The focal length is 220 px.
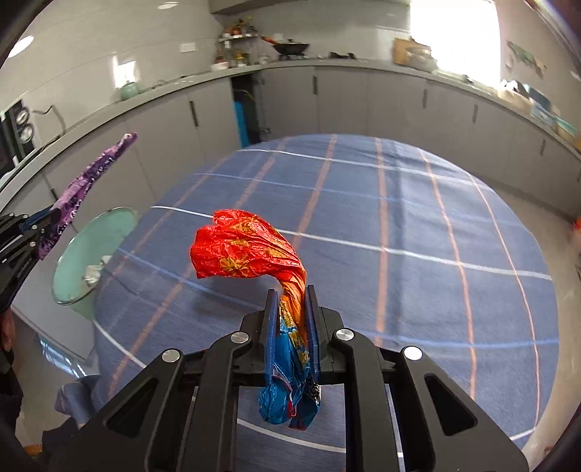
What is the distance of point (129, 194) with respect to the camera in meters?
0.744

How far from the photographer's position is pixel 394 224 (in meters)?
0.238

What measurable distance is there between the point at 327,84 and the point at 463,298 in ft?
5.505

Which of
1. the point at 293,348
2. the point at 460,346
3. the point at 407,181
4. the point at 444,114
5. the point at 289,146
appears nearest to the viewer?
the point at 293,348

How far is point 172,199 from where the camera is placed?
0.302m

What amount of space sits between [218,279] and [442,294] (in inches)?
8.28

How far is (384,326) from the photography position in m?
0.154

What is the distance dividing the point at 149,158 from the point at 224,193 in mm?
766

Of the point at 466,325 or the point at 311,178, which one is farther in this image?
the point at 311,178

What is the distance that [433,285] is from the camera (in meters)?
0.174

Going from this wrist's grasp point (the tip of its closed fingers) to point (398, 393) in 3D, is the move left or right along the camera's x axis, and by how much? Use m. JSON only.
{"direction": "right", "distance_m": 0.037}

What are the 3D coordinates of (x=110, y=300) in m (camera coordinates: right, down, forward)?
(-0.184, 0.066, 0.172)

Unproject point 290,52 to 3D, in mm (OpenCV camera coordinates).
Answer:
(24, -1520, 1368)

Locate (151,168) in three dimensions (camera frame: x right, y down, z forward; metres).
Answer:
(-0.600, -0.307, 0.826)

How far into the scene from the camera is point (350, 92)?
1.331 m

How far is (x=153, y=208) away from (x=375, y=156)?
37.6 centimetres

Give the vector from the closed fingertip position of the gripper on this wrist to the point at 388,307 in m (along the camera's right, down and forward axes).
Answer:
(0.083, 0.021, 0.037)

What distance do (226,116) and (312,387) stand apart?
147.1cm

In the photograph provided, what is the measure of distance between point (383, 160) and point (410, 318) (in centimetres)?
28.4

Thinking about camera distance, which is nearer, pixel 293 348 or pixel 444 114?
pixel 293 348

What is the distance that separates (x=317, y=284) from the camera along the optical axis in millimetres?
192

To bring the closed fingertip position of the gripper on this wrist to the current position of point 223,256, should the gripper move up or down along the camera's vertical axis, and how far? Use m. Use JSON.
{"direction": "up", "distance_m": 0.025}

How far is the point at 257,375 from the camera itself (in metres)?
0.063

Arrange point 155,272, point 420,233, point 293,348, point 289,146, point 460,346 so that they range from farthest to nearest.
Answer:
point 289,146
point 420,233
point 155,272
point 460,346
point 293,348

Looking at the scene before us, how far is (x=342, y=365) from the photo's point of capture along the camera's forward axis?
67 mm

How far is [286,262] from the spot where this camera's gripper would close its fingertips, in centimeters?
2.2

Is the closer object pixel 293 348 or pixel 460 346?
pixel 293 348
